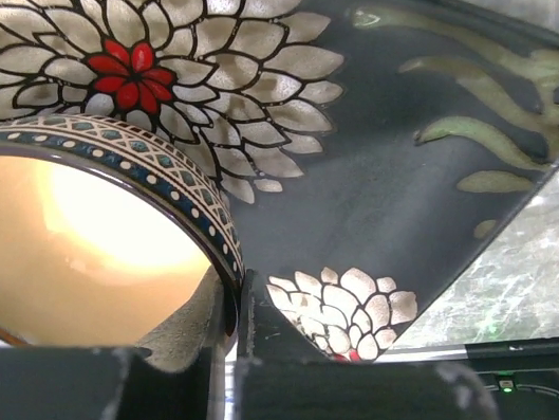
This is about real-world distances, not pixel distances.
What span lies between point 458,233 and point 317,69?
8.4cm

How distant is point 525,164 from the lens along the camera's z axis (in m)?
0.136

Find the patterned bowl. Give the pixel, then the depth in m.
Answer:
[57,236], 0.167 m

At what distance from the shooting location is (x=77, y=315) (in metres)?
0.172

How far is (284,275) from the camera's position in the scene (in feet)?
0.713

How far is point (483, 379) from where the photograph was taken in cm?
26.6

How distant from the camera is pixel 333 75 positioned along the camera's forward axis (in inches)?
5.29

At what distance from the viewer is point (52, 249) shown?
0.548 ft

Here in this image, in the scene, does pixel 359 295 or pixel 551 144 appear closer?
pixel 551 144

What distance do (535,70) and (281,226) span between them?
11.3 cm

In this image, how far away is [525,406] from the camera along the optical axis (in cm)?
25.0

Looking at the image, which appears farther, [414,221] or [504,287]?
[504,287]

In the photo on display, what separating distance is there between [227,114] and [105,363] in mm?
129

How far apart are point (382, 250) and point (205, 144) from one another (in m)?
0.090

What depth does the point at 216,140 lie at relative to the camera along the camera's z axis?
0.529 feet

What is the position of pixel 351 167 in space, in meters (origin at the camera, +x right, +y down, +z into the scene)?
(0.027, -0.016, 0.162)

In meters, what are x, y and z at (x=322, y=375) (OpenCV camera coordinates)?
(0.003, 0.013, 0.032)

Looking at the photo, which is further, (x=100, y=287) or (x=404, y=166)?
(x=100, y=287)
